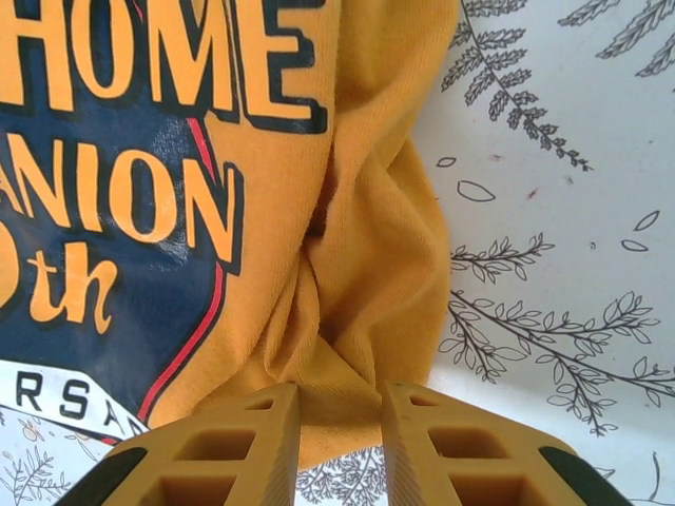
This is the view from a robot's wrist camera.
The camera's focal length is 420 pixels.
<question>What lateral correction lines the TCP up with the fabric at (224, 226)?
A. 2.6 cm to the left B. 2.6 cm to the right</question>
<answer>A. 2.6 cm to the left</answer>
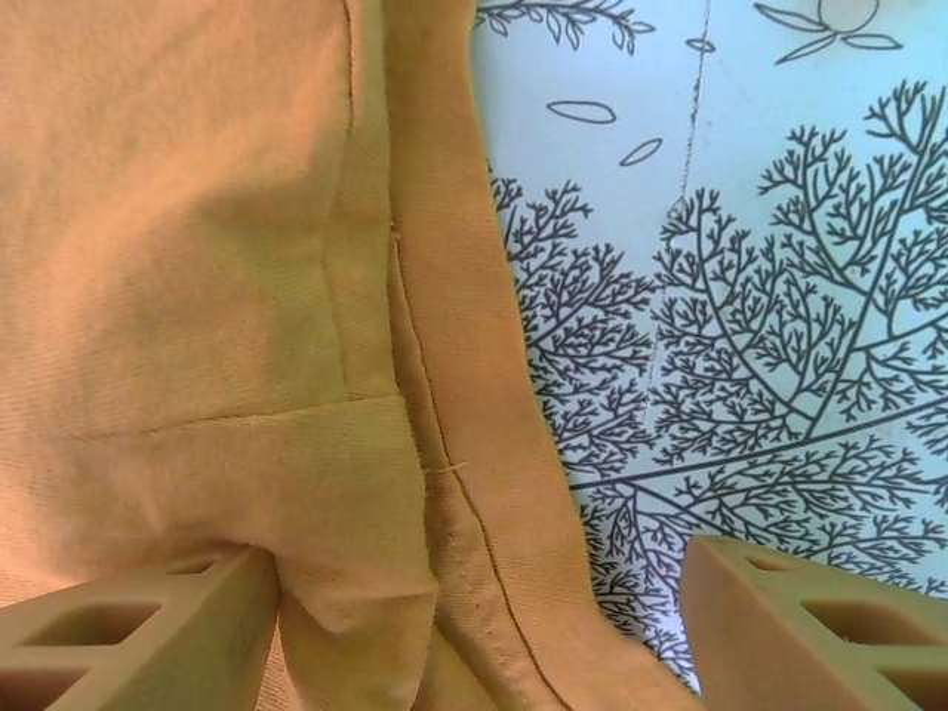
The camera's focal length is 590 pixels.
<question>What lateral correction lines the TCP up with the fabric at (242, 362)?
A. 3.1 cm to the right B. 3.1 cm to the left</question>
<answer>B. 3.1 cm to the left</answer>
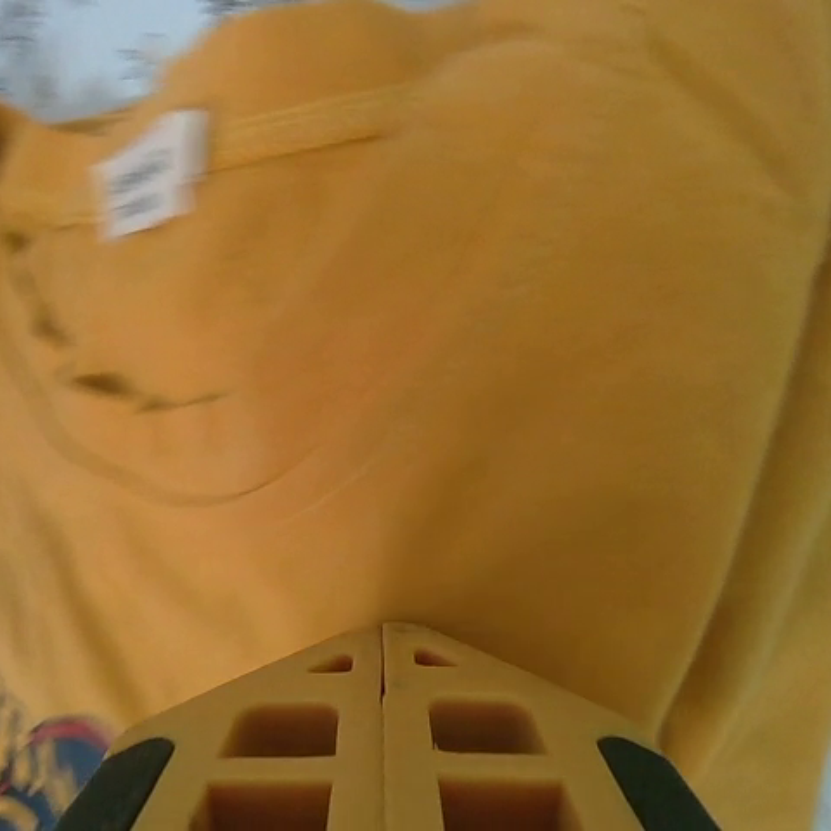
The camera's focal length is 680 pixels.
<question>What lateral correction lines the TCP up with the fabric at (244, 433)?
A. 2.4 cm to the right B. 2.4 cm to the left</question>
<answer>B. 2.4 cm to the left</answer>
